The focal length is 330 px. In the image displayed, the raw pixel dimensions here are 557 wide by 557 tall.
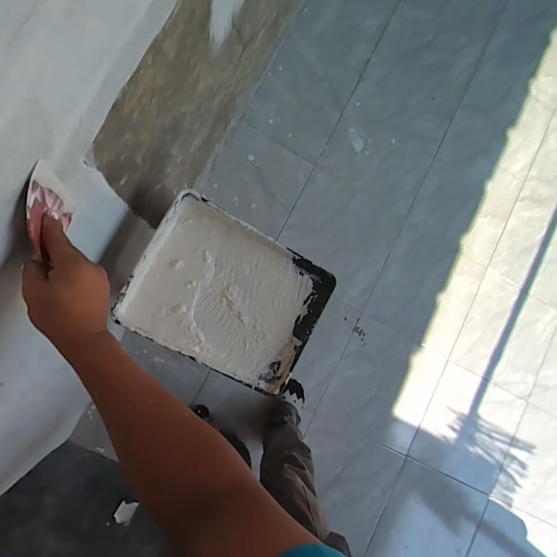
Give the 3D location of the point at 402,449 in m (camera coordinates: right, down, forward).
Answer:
(0.460, 0.636, 1.210)

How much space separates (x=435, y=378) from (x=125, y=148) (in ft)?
4.128

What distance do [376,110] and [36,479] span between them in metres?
1.700

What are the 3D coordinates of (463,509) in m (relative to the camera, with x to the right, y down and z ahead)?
(0.709, 0.885, 1.237)

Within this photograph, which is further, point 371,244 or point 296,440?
point 371,244

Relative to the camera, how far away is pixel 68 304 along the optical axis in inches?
13.58

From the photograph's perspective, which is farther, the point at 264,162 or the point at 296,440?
the point at 264,162

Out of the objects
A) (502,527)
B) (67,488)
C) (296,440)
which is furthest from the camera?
(502,527)

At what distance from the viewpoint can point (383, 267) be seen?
123.7cm

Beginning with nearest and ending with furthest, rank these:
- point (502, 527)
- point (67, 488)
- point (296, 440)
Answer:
point (296, 440), point (67, 488), point (502, 527)

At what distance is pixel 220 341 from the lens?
0.660 m

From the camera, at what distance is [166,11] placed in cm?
43.4

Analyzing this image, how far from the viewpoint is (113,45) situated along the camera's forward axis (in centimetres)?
37.0

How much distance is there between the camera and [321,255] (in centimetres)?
119.1

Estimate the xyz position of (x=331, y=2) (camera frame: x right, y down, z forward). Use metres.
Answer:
(0.189, -0.987, 1.241)

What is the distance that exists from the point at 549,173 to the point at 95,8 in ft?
4.938

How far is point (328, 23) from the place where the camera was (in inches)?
48.69

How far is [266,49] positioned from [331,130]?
32.9 centimetres

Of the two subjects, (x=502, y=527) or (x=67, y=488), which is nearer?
(x=67, y=488)

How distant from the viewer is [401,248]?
1242 millimetres

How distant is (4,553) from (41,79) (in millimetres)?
1425

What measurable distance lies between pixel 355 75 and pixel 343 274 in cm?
71.6

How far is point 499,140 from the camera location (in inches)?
50.55
